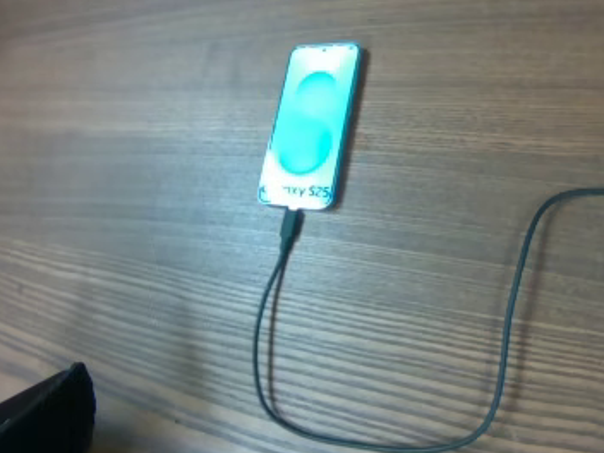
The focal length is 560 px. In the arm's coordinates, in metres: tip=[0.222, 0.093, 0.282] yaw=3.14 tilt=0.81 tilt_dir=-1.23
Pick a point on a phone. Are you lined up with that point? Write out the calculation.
Phone: pixel (301, 172)
Where the gripper would land, going straight down: (514, 387)
Gap right in the picture ≈ -0.155 m
Gap up in the picture ≈ 0.166 m
Picture right, in the arm's axes = (cos(yaw), sin(yaw)) = (cos(3.14), sin(3.14)) = (-1.000, 0.002)
Picture up, in the arm's axes = (-sin(yaw), cos(yaw)) = (-0.002, -1.000)
Move = gap right × picture right + gap up × picture up = -0.155 × (-1.000, 0.002) + 0.166 × (-0.002, -1.000) = (0.155, -0.166) m
Target = tip + move = (0.222, 0.093) + (0.155, -0.166) = (0.377, -0.073) m
Distance to move = √(0.155² + (-0.166)²) = 0.227 m
Lined up (within 0.02 m)? 0.227 ≥ 0.02, so no
